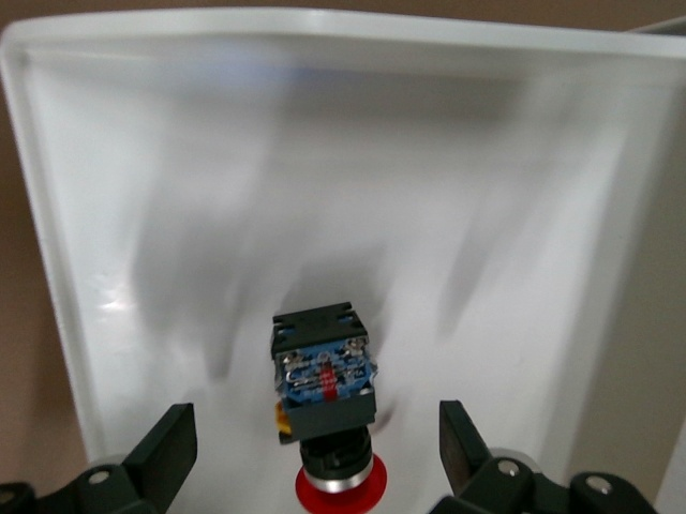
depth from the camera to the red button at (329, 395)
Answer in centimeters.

14.8 centimeters

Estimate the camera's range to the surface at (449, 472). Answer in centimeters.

13.4 centimeters

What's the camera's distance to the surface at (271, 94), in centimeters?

14.8 centimeters

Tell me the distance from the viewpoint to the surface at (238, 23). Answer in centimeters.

8.5 centimeters

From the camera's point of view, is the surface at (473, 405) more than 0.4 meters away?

no

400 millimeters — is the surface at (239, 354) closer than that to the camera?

yes

